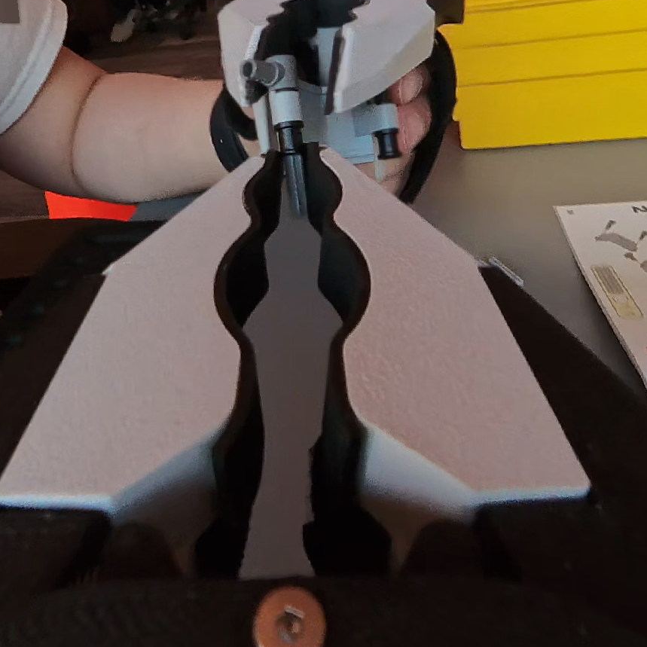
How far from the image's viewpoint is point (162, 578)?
0.062 m

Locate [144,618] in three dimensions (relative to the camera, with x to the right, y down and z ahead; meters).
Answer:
(-0.015, 0.023, 0.056)

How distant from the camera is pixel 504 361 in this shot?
8.3 cm

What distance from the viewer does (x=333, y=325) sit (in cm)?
30.3

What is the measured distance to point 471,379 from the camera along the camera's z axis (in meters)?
0.081

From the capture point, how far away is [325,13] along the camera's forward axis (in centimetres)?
21.8

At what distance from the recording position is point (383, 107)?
175 millimetres

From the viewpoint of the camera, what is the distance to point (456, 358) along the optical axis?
0.272 ft

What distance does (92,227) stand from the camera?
1.204 feet

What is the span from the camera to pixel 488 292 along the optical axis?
0.092 m
